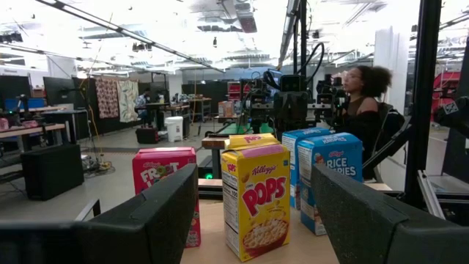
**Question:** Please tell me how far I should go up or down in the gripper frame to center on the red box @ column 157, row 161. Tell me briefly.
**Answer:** It's 7.4 cm down.

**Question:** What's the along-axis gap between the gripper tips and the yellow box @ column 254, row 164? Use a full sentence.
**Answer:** Along where the gripper points, the separation between its tips and the yellow box @ column 254, row 164 is 14.0 cm.

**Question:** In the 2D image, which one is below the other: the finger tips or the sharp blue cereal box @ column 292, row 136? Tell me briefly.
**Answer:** In the 2D image, the finger tips are below the sharp blue cereal box @ column 292, row 136.

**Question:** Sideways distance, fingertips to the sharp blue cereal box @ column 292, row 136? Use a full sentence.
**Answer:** To line the gripper up with the sharp blue cereal box @ column 292, row 136, it needs to move 7.8 cm right.

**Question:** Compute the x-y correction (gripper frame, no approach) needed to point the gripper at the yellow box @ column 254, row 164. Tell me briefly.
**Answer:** Go 1.0 cm right and 6.7 cm down.

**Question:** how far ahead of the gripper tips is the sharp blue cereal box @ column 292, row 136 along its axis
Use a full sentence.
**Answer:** Along where the gripper points, the separation between its tips and the sharp blue cereal box @ column 292, row 136 is 25.9 cm.

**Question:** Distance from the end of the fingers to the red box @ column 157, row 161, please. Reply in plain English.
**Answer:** Straight-line range from the fingertips to the red box @ column 157, row 161: 20.8 cm.

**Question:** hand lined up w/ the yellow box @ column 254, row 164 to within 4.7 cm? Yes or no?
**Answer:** No.

